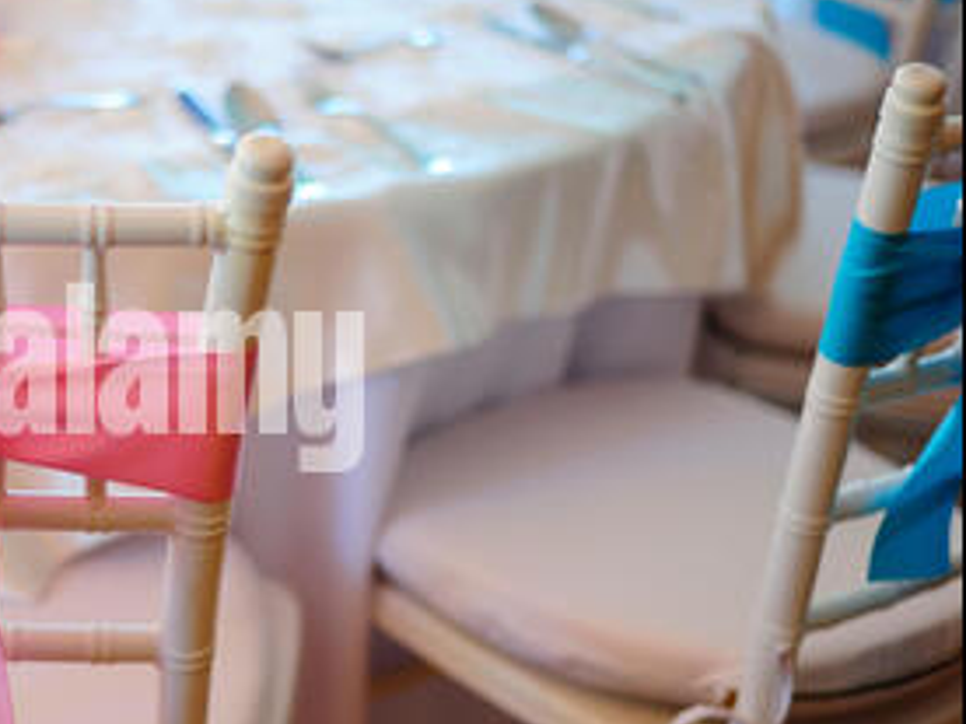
How far into the scene is the chair seat cushion at (40,715), counting from the camera? [m]
1.78 metres
What's the distance from my viewpoint to the silver spoon at (40,103)? [m]
1.93 metres
Find the distance between the silver fork at (369,120) and the camera. [m]
1.91 metres
Give an estimate of the distance between the silver spoon at (40,103) and the chair seat cushion at (40,715). [m]
0.46 metres
Any idea how far the silver fork at (369,120) is from the surface at (656,617)? [m]
0.42 metres
Camera-to-surface at (656,617) range? [m]
1.89 metres
The surface at (54,89) is how far from the camera? [m]
1.96 metres
Less than 1 metre between the lens and the surface at (607,578)?
no
